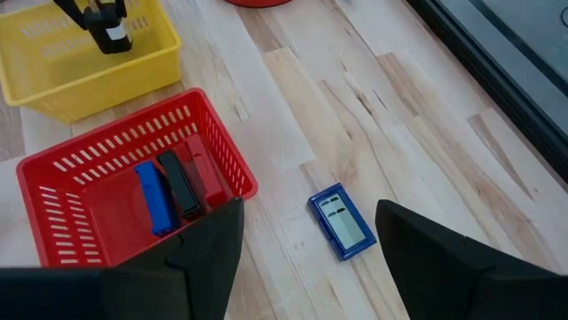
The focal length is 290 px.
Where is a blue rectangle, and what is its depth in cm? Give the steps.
Location: (359, 238)
Edge pixels: (323, 191), (359, 252)
Apparent span = sqrt((359 - 323)^2 + (252 - 191)^2) = 71 px
Actual span: about 6.2 cm
Depth = focal length * actual span / apparent span = 290 * 6.2 / 71 = 25.3 cm
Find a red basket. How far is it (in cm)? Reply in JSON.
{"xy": [82, 188], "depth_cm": 26.2}
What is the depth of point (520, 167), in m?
0.305
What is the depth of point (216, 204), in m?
0.248
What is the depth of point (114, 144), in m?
0.250
